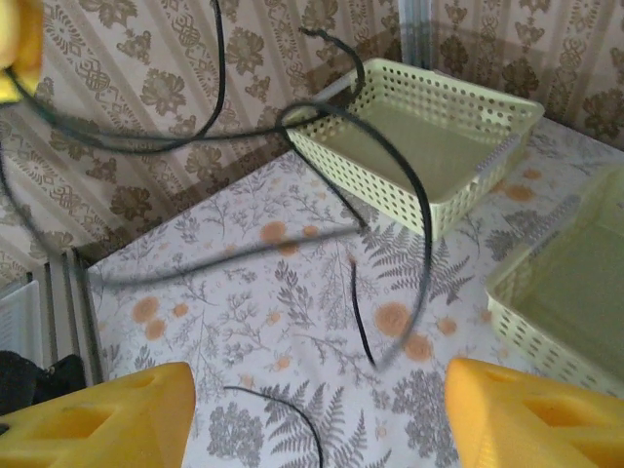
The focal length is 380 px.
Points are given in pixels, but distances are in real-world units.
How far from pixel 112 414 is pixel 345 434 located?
33.9cm

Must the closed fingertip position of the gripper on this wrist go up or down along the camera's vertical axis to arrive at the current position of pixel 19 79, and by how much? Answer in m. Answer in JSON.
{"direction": "up", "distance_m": 0.072}

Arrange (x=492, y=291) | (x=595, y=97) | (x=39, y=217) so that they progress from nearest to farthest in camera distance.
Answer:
(x=492, y=291) → (x=595, y=97) → (x=39, y=217)

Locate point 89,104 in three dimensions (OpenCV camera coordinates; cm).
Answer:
(-31.6, -18.0, 52.7)

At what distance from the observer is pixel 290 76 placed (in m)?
0.658

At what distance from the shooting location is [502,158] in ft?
1.412

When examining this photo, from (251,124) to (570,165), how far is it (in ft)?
1.622

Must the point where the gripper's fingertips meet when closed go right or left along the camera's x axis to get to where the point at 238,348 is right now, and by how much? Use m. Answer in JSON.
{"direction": "left", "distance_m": 0.090}

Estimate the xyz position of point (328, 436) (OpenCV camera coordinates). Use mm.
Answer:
(13, 194, 362)

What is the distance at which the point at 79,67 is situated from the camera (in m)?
0.496

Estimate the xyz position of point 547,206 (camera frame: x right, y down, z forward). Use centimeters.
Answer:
(28.7, -3.4, 46.5)

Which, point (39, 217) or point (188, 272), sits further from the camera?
point (39, 217)

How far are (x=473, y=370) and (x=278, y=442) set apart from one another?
34.4cm

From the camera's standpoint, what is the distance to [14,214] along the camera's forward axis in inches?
22.06

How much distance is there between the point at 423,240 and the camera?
18.78 inches

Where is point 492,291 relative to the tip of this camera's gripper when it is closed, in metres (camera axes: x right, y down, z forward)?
(0.153, 0.014, 0.235)

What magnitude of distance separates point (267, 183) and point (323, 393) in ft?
1.132

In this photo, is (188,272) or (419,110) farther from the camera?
(419,110)

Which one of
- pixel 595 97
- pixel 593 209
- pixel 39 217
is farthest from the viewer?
pixel 39 217

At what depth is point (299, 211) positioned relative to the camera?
56.1 cm

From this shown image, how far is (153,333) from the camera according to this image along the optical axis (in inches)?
19.12

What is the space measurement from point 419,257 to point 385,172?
6.29 inches

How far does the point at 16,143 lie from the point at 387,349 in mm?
550

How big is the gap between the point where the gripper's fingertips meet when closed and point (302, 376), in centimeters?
33.3

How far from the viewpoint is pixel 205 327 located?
47.3cm

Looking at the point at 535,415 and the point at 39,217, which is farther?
the point at 39,217

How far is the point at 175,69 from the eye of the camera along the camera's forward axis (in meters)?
0.558
